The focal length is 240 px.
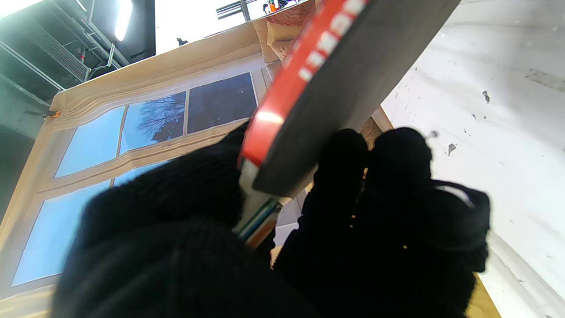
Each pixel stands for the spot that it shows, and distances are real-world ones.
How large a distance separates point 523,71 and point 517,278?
0.735 ft

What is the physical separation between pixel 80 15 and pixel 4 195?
2.138 meters

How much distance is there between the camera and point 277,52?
82.9cm

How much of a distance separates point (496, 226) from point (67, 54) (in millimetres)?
3704

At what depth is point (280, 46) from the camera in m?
0.847

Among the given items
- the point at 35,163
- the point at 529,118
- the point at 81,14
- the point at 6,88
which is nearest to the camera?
the point at 529,118

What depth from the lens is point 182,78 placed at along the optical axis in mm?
858

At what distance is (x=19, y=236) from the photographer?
0.599 m

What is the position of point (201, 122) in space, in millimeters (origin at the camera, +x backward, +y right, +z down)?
(-699, -230, -113)

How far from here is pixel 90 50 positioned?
2.855 metres

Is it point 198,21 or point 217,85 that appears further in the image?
point 198,21

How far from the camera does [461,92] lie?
0.259 m

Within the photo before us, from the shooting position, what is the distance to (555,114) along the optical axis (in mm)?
174

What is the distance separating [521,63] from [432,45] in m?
0.109

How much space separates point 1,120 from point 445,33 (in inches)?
125.68

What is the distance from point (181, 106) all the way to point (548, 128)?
796mm

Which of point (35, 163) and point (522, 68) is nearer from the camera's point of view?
point (522, 68)

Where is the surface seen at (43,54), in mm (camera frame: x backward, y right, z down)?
(-2388, -2408, -1075)

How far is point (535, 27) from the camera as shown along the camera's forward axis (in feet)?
0.552

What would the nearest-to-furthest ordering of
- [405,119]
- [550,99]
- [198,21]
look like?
[550,99] < [405,119] < [198,21]

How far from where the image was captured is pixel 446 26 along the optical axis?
0.250 meters

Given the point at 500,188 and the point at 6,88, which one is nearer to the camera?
the point at 500,188

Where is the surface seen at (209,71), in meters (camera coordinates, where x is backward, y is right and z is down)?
(-0.851, -0.251, -0.319)
